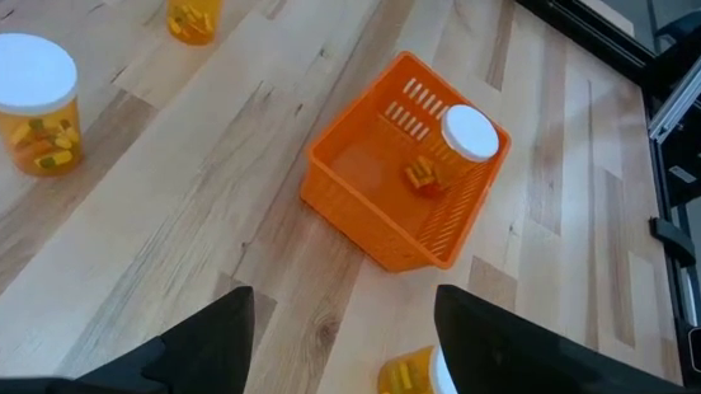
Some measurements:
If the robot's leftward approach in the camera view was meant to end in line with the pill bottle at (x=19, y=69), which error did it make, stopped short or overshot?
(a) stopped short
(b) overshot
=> a
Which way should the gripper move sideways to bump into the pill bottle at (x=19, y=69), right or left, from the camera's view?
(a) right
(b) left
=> b
